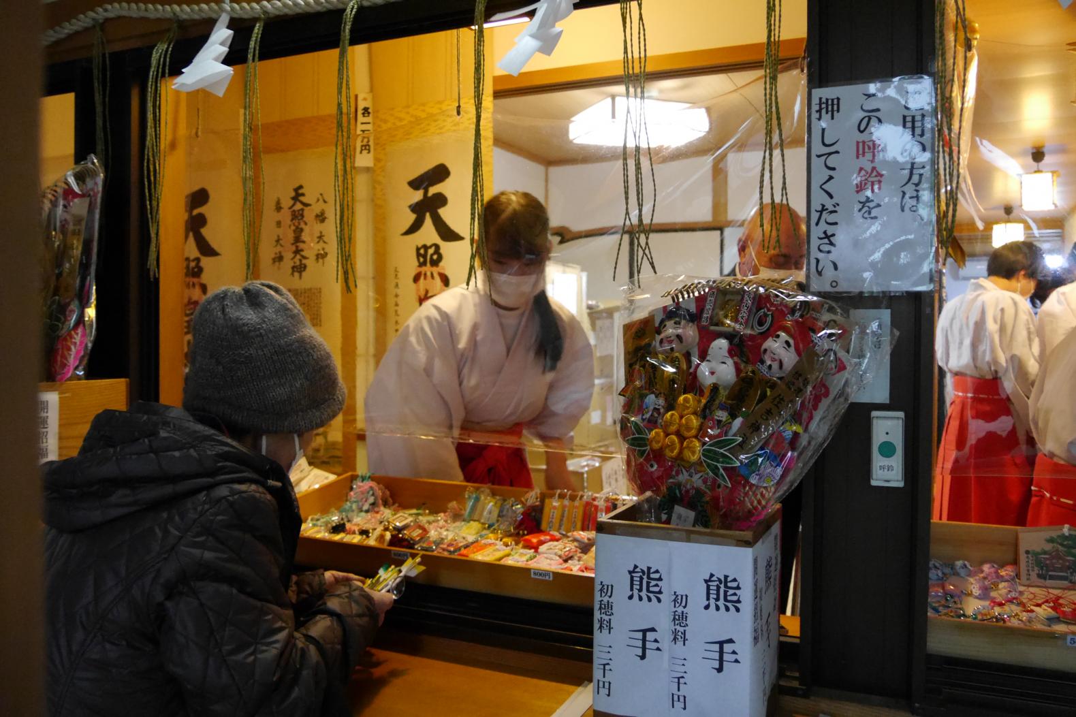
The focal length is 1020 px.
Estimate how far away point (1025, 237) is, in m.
1.939
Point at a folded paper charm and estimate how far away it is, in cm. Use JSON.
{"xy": [209, 64], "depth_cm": 210.0}
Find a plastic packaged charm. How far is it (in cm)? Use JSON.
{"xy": [736, 394], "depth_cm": 162.2}
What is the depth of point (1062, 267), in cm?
190.0
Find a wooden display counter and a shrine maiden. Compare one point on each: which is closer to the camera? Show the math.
Wooden display counter: pixel (430, 560), depth: about 217.4 cm
Shrine maiden: pixel (484, 368), depth: about 259.2 cm
Comparison: 217.4 < 259.2
Answer: wooden display counter
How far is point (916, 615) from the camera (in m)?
1.790
